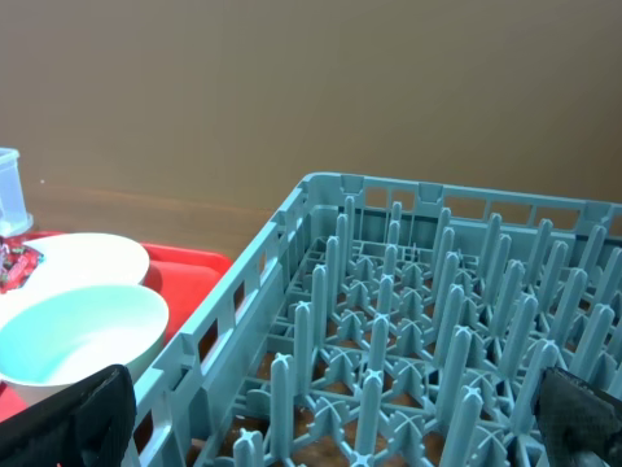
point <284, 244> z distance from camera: 41.2 centimeters
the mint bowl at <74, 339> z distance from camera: 36.7 centimeters
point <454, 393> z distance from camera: 28.4 centimeters
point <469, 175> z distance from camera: 57.5 centimeters
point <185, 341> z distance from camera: 24.8 centimeters
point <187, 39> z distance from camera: 58.5 centimeters
